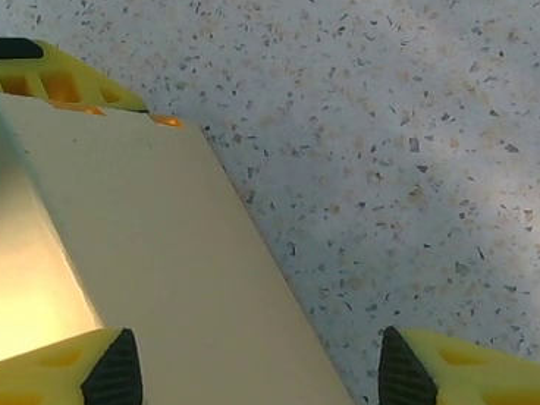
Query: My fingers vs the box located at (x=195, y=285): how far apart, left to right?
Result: 1.4 centimeters to the left
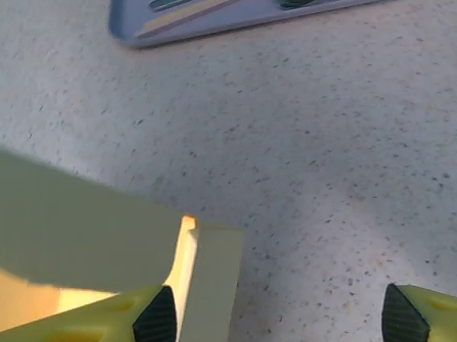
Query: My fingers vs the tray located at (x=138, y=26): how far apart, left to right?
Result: 14.2 centimeters to the left
